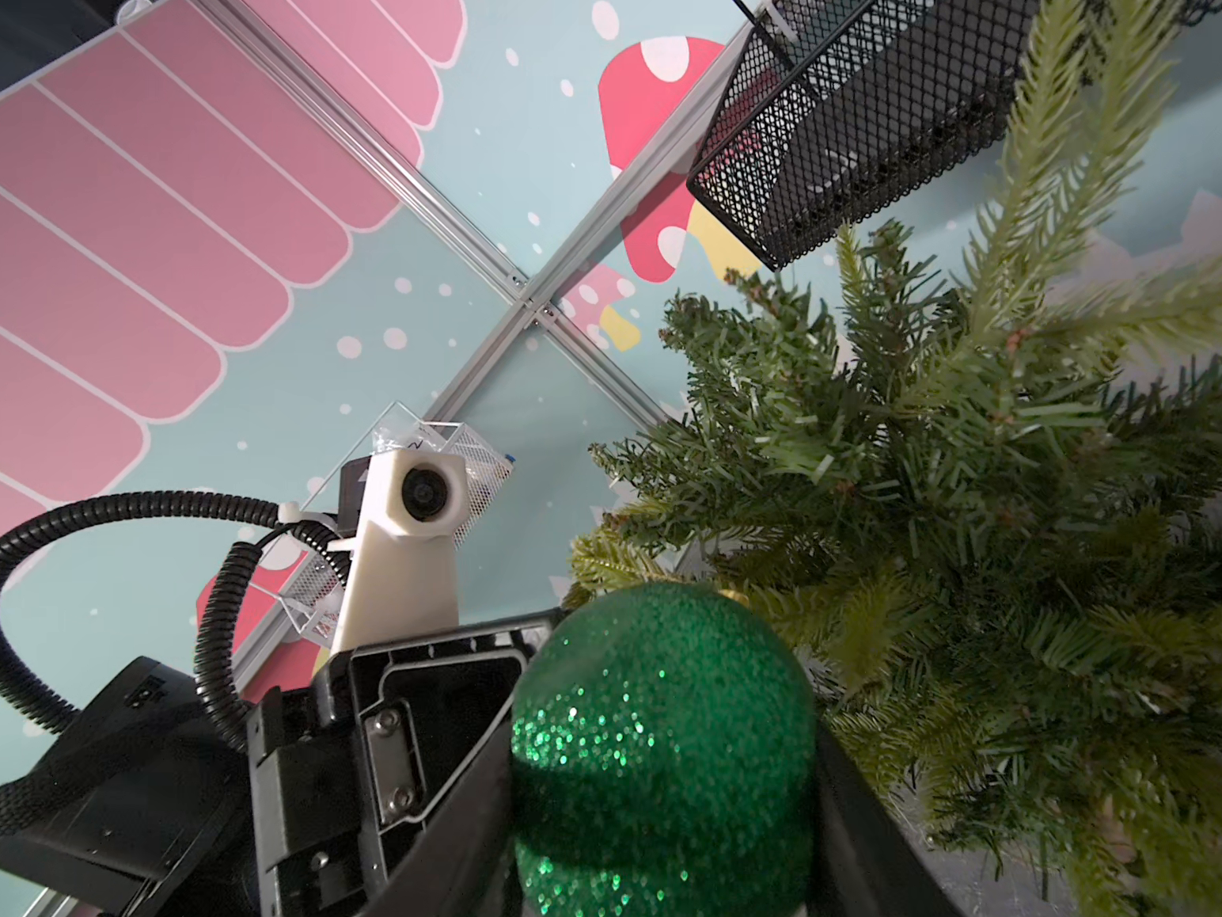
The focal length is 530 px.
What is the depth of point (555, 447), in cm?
83.6
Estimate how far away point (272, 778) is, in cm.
14.7
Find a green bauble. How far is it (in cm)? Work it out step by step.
Pixel: (666, 724)
Opposite edges: (514, 766), (813, 766)
Size in the image = 813 - 514 = 299 px
Physical size ≈ 4.6 cm
Distance from the camera = focal length × physical size / size in the image = 530 × 4.6 / 299 = 8.2 cm
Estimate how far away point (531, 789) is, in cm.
8.0
